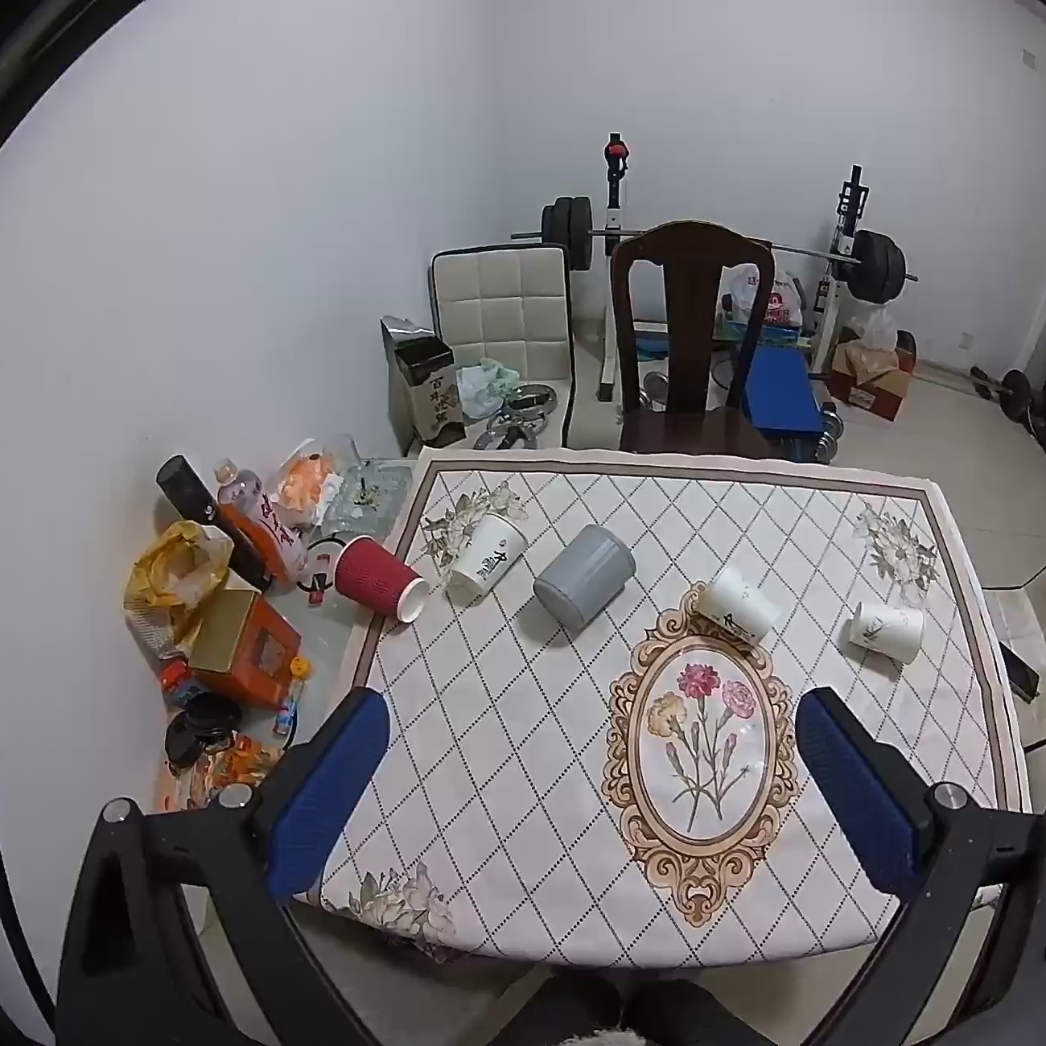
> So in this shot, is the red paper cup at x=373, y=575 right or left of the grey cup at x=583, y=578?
Left.
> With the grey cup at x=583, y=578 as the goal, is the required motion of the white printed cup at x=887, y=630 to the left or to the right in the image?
Left.
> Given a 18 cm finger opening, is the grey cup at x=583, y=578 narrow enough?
Yes.
